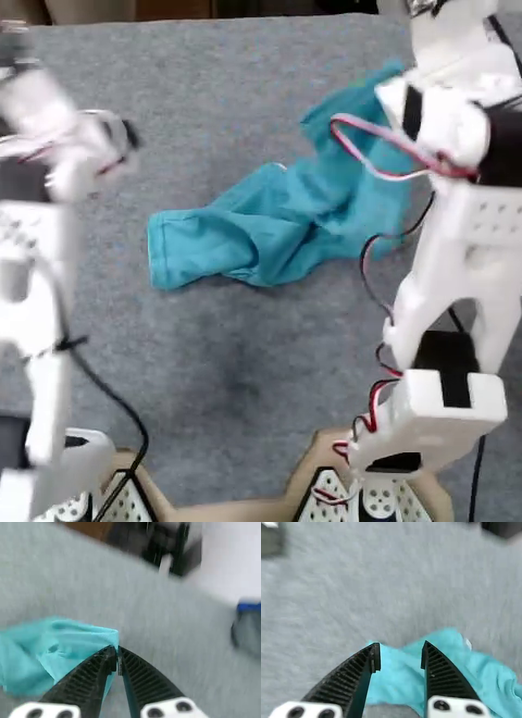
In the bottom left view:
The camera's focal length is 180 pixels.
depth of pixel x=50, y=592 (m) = 0.362
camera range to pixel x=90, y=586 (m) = 0.389
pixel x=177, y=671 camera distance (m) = 0.384
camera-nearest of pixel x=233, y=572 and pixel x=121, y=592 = pixel x=121, y=592
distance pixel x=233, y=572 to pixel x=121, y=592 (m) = 0.591
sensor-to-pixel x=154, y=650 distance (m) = 0.384
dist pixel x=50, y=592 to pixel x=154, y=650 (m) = 0.238
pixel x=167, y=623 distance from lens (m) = 0.414
